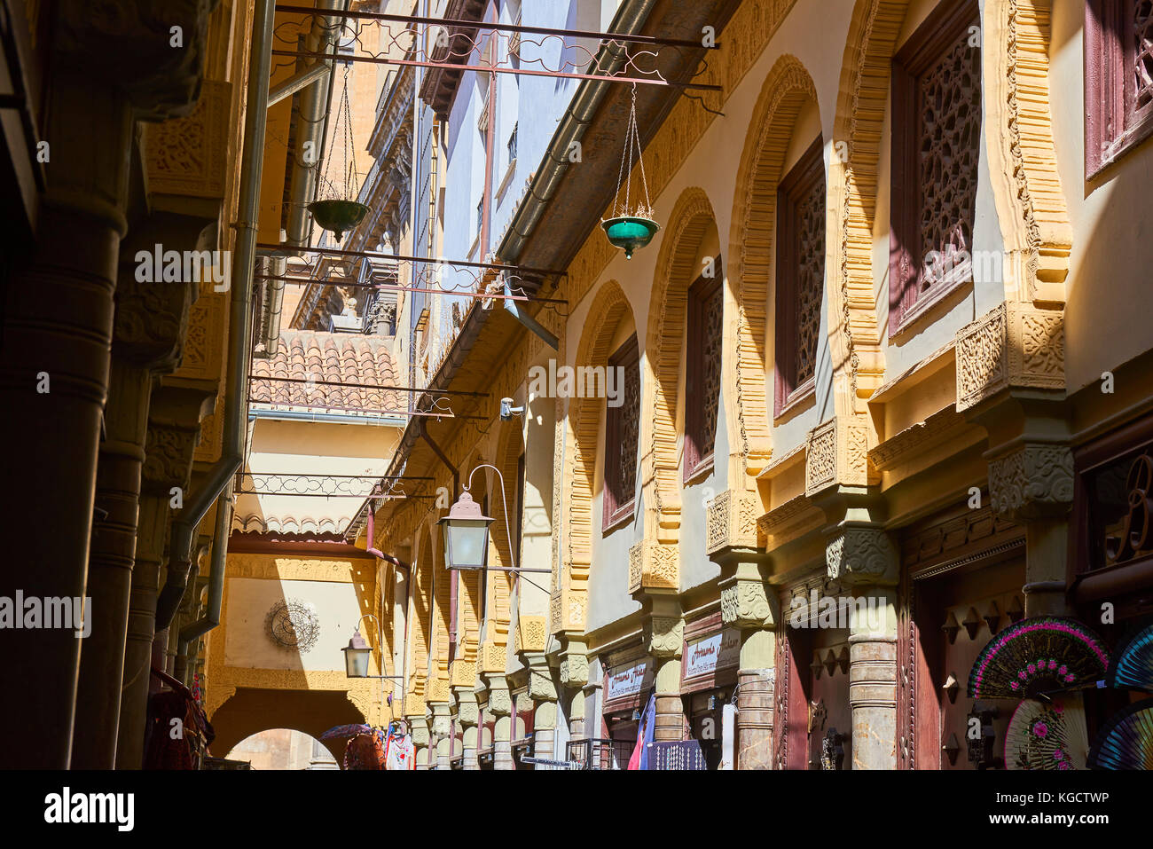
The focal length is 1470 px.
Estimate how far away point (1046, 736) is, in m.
5.89
